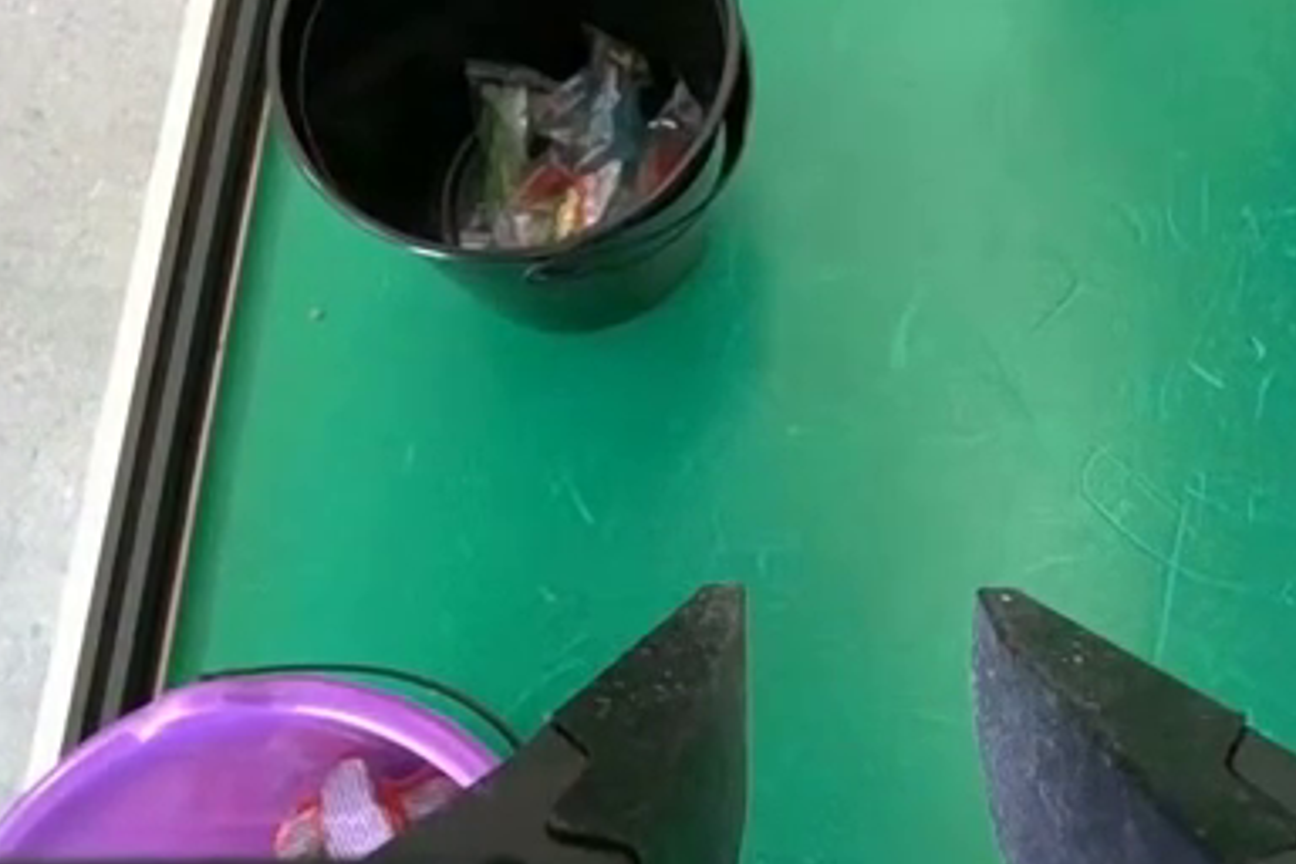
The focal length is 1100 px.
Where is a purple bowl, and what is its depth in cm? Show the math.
Position in the image: (183, 784)
Edge pixels: (37, 781), (492, 751)
Span in pixels = sqrt((492 - 37)^2 + (781 - 751)^2) = 456 px
True span ≈ 11.3 cm
Distance from the camera = focal length * true span / span in pixels = 1100 * 11.3 / 456 = 27.3 cm
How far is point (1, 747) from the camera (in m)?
1.22
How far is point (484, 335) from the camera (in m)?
0.43
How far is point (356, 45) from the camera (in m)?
0.38
